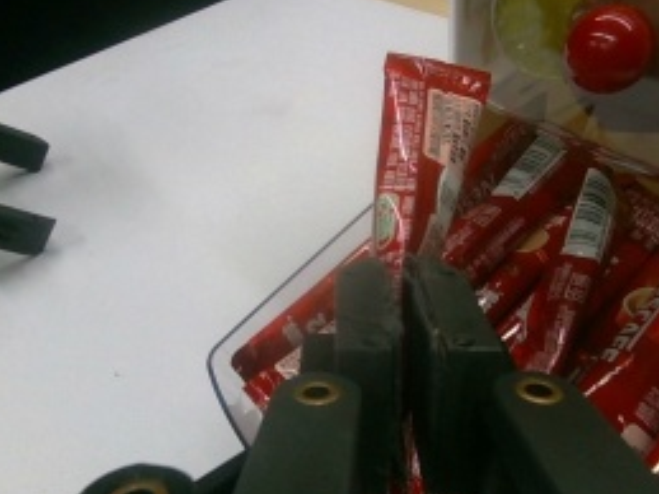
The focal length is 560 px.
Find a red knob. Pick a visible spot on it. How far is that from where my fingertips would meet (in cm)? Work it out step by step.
Where the fingertips would meet: at (386, 297), depth ~ 11.2 cm
Red knob: at (611, 36), depth ~ 10.9 cm
Ahead = object depth - fingertip depth = 10.9 - 11.2 = -0.3 cm
Right of the fingertips ~ 4.4 cm
Down from the fingertips ~ -5.2 cm
Total distance = sqrt(ahead**2 + right**2 + down**2) = sqrt((-0.3)**2 + 4.4**2 + (-5.2)**2) = 6.8 cm
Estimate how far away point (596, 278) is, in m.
0.162
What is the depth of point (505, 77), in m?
0.162
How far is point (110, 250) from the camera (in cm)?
30.3
